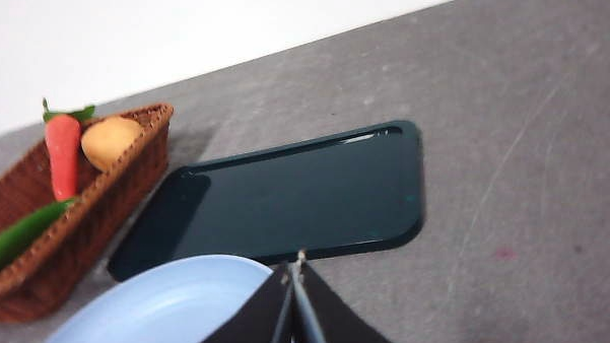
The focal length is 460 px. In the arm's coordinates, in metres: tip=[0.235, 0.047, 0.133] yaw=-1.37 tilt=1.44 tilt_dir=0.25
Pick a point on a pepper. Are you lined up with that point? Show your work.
Pepper: at (2, 250)
Spot straight below the gripper: below the image
Gap right in the image ~ -0.304 m
Gap up in the image ~ 0.242 m
Image right, in the arm's axes = (cos(yaw), sin(yaw)) = (cos(-1.37), sin(-1.37)) = (0.199, -0.980)
Image up, in the arm's axes = (-sin(yaw), cos(yaw)) = (0.980, 0.199)
Move = gap right * image right + gap up * image up = -0.304 * (0.199, -0.980) + 0.242 * (0.980, 0.199) = (0.177, 0.346) m
Goal = tip + move = (0.235, 0.047) + (0.177, 0.346) = (0.412, 0.393) m
Distance to move = sqrt(0.177**2 + 0.346**2) = 0.389 m
Lined up (within 0.02 m)? 0.389 >= 0.02, so no
